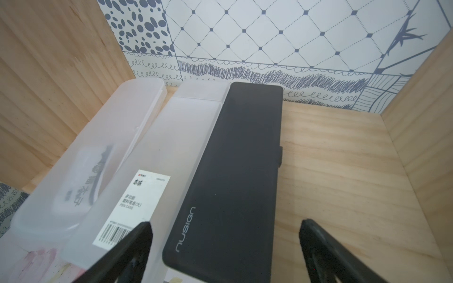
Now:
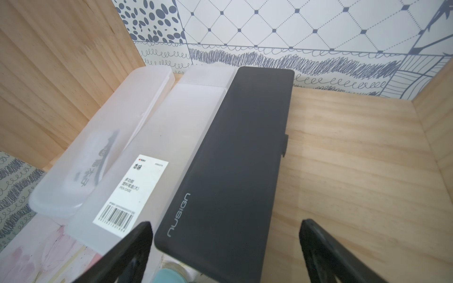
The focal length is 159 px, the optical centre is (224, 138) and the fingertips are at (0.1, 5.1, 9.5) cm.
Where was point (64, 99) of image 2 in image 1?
[50, 113]
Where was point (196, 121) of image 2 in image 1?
[194, 135]
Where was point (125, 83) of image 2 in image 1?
[115, 95]
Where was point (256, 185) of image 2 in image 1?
[258, 195]
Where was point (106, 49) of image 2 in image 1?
[97, 62]
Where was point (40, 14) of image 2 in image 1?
[29, 26]
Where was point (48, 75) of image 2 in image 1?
[34, 87]
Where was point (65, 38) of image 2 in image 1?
[54, 50]
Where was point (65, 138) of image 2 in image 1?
[50, 154]
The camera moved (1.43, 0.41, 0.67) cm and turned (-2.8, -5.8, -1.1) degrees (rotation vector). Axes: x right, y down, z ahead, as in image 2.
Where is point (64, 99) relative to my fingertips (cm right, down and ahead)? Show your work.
Same point in image 1: (50, 113)
Lens distortion: small
With the camera's turn undone = (50, 113) rotated by (2.8, 5.8, 1.1) degrees = (81, 105)
Disparity in x = 81 - 64 = 17 px
Pixels from centre = 81 - 224 = -143 px
Depth = (focal length × move right - pixels from centre × move ahead) / disparity = (159 × 1.43 - (-143) × 0.67) / 17 = (227.37 - (-95.81)) / 17 = 323.18 / 17 = 19.0 cm
Right of the camera ≈ -19.2 cm
Down from the camera ≈ -4.4 cm
Offset = (right, down, depth) - fingertips = (-19.2, -4.4, 19.0) - (0.1, 5.1, 9.5) = (-19.3, -9.5, 9.5) cm
Between the fingers? no
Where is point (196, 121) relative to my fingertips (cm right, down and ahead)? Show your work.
Same point in image 1: (194, 135)
Lens distortion: small
With the camera's turn undone = (194, 135) rotated by (2.8, 5.8, 1.1) degrees = (211, 127)
Disparity in x = 211 - 196 = 15 px
Pixels from centre = 211 - 224 = -13 px
Depth = (focal length × move right - pixels from centre × move ahead) / disparity = (159 × 1.43 - (-13) × 0.67) / 15 = (227.37 - (-8.71)) / 15 = 236.08 / 15 = 15.7 cm
Right of the camera = (x - centre x) × depth / focal length = (196 - 224) × 15.7 / 159 = -2.8 cm
Down from the camera = (y - centre y) × depth / focal length = (121 - 138) × 15.7 / 159 = -1.7 cm
Offset = (right, down, depth) - fingertips = (-2.8, -1.7, 15.7) - (0.1, 5.1, 9.5) = (-2.9, -6.8, 6.2) cm
Between the fingers? no
